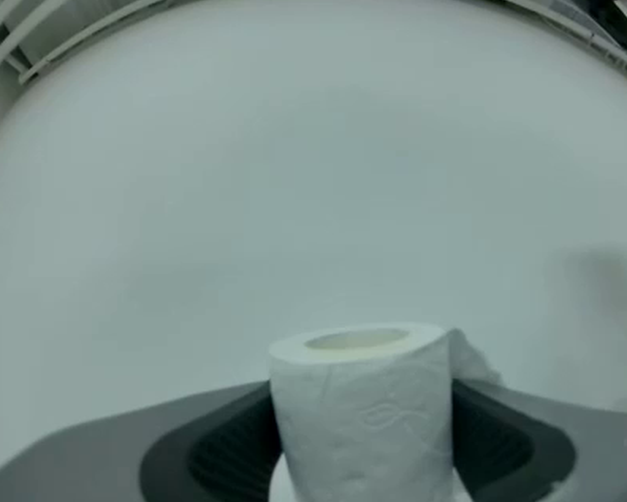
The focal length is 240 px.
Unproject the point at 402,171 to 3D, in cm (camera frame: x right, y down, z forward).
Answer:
(10.3, -9.6, 26.3)

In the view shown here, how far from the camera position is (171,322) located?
0.231 m

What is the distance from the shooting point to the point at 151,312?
0.237 metres

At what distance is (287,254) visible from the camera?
241 millimetres

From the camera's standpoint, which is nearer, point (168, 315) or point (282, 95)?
point (168, 315)

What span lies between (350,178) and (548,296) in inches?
10.65

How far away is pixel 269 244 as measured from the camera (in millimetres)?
247

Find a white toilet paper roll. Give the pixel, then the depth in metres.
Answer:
(371, 390), 0.054 metres

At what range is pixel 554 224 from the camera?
213mm

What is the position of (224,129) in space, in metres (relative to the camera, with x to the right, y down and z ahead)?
(-0.130, -0.170, 0.322)

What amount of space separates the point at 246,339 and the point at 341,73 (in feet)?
1.364

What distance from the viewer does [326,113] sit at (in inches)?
12.36

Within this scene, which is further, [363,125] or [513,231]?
[363,125]

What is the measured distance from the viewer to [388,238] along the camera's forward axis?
234mm

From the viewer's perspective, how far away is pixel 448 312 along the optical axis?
0.651ft

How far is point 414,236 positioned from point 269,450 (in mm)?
220

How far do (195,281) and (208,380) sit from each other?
0.098 m
